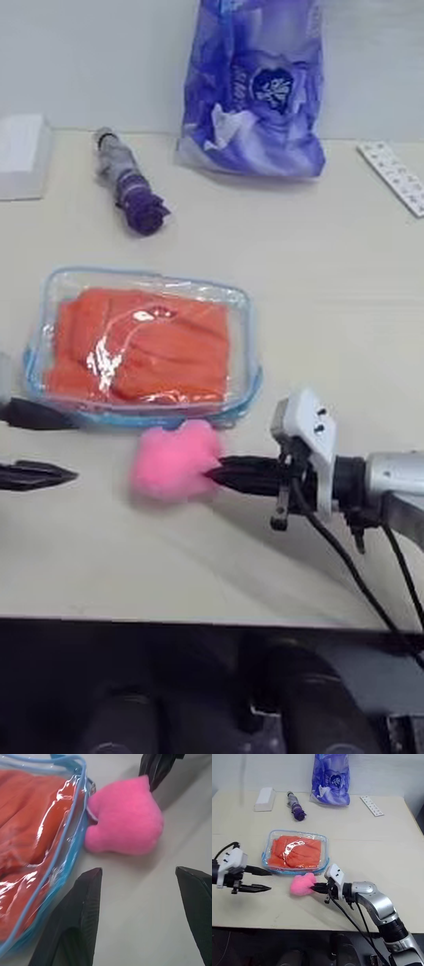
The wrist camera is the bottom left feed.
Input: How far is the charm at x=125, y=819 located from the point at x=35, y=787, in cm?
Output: 11.5 centimetres
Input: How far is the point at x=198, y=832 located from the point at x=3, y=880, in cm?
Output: 20.5 centimetres
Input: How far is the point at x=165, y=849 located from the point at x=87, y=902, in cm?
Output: 13.9 centimetres
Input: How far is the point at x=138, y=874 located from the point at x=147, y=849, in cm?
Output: 2.7 centimetres
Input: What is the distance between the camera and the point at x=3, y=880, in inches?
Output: 6.2 inches
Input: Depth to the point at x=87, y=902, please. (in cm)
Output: 6.5 centimetres
